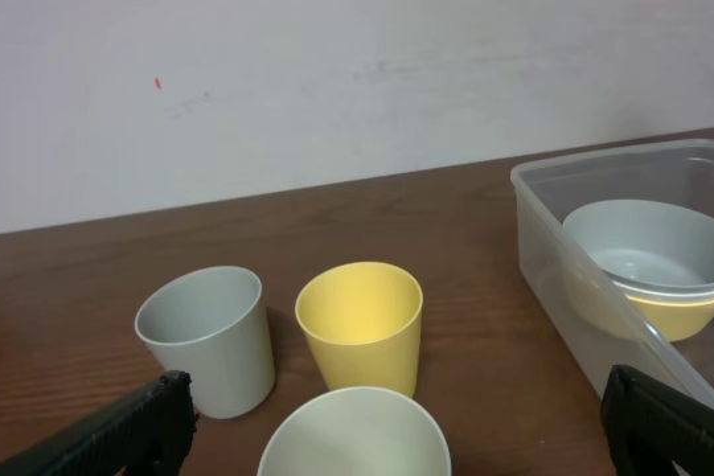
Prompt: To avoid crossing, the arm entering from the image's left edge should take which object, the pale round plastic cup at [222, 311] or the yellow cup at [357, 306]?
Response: the pale round plastic cup

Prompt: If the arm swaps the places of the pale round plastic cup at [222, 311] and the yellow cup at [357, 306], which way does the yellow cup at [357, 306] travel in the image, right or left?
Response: left

